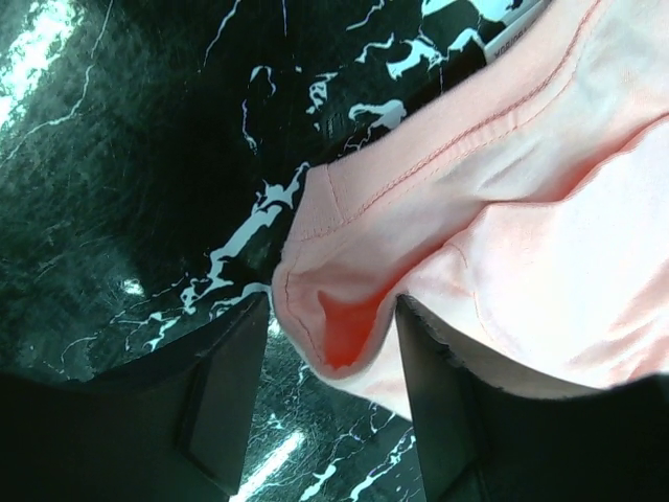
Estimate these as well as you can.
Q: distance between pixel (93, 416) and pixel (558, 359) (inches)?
9.7 in.

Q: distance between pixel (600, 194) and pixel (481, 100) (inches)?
3.1 in.

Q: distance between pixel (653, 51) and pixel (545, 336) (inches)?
5.3 in.

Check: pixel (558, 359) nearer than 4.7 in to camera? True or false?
False.

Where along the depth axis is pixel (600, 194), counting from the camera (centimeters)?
17.5 cm.

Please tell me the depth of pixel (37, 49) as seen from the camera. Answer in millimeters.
96 mm.

